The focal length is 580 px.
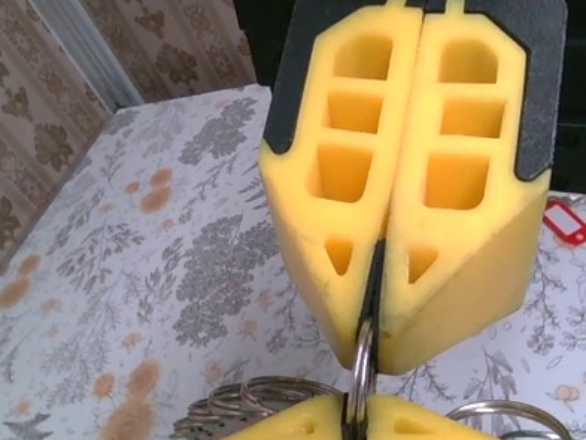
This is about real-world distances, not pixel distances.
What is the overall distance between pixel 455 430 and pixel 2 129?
0.801 m

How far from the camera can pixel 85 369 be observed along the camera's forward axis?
0.533 meters

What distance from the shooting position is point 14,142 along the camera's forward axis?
2.545 feet

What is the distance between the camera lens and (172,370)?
0.494 metres

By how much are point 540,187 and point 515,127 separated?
0.46 inches

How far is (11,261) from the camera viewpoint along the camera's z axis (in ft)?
2.303

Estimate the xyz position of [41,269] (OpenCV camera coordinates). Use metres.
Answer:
(-0.279, 0.055, 0.670)

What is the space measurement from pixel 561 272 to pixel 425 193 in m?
0.363

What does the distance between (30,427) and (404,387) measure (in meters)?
0.322

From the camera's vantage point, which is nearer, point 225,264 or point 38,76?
point 225,264

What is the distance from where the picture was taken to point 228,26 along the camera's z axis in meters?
0.805

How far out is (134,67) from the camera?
905 mm

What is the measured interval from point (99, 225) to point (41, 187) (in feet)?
0.574

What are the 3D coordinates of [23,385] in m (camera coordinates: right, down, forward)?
(-0.243, 0.150, 0.548)

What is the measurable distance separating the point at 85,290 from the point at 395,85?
0.567 meters

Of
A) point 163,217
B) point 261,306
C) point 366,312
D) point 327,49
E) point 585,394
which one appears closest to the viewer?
point 366,312

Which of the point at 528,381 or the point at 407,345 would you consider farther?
the point at 528,381

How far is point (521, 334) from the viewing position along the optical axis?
1.293 feet

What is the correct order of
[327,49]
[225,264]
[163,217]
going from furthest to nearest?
[163,217], [225,264], [327,49]

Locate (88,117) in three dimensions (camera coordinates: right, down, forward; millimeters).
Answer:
(-304, -154, 896)

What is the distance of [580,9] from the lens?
128 millimetres

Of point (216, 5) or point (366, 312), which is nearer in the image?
point (366, 312)

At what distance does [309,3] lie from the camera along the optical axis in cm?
11.8
